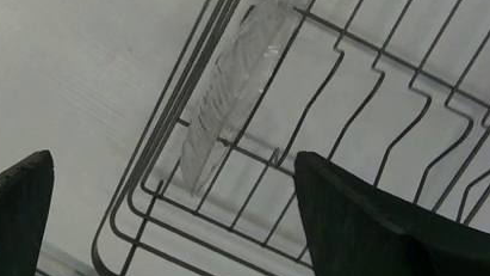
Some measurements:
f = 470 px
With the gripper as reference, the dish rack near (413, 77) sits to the right.
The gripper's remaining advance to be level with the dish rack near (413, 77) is 0.157 metres.
